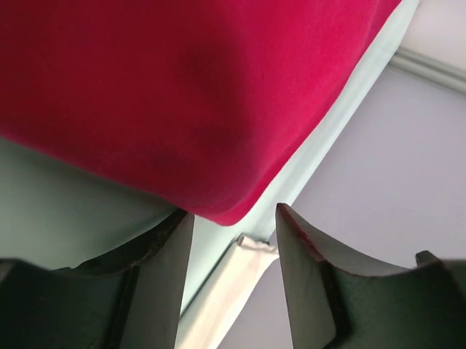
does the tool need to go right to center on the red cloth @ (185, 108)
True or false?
false

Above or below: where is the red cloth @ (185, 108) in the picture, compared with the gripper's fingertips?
above

